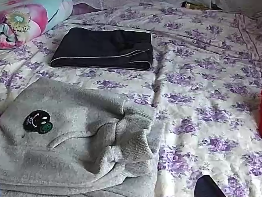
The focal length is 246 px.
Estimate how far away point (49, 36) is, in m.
0.85
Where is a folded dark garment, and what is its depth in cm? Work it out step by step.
Position in the image: (104, 54)
Opposite edges: (58, 47), (152, 50)
Span in the image = sqrt((152 - 58)**2 + (50 - 47)**2) = 94 px
True span ~ 26.8 cm
Depth = focal length * true span / span in the image = 246 * 26.8 / 94 = 70.1 cm
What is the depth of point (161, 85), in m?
0.55
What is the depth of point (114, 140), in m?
0.30
